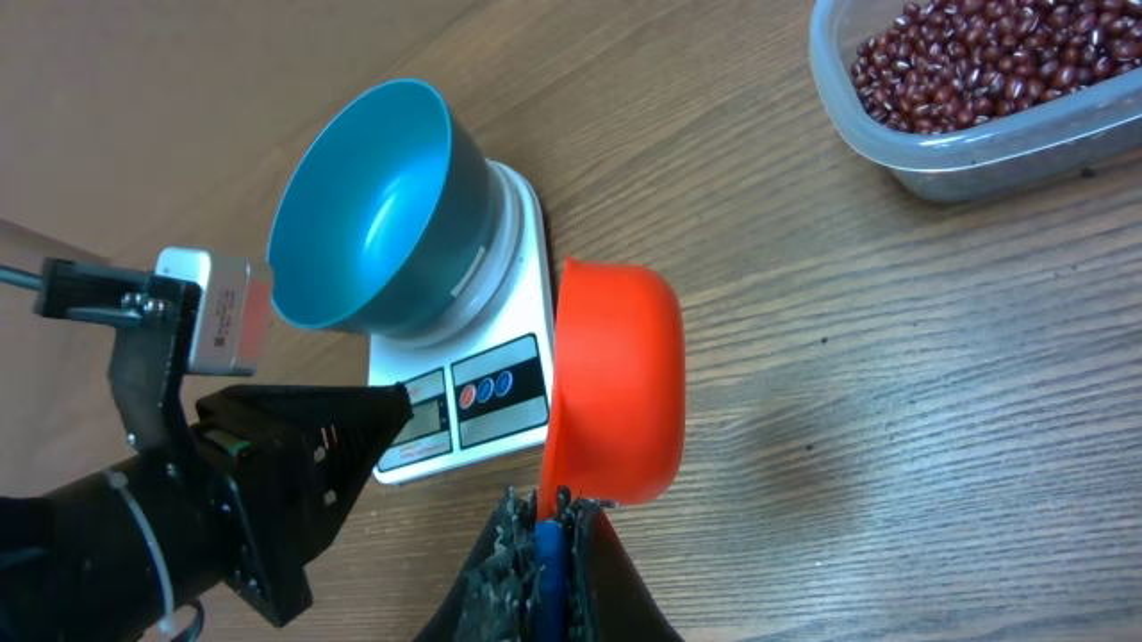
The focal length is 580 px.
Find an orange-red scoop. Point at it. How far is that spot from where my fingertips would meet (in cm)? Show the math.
Where the fingertips would meet: pixel (564, 531), depth ≈ 9.5 cm
Orange-red scoop: pixel (616, 428), depth ≈ 12.2 cm
Forward = object depth - fingertip depth = 12.2 - 9.5 = 2.7 cm
Right of the fingertips ≈ 1.1 cm
Down from the fingertips ≈ -1.1 cm
Total distance = √(forward² + right² + down²) = √(2.7² + 1.1² + (-1.1)²) = 3.1 cm
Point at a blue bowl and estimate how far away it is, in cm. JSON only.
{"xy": [382, 223], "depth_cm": 42.8}
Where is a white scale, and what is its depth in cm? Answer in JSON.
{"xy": [473, 366], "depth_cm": 36.5}
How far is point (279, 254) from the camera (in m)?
0.392
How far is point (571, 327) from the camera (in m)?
0.126
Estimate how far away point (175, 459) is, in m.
0.196
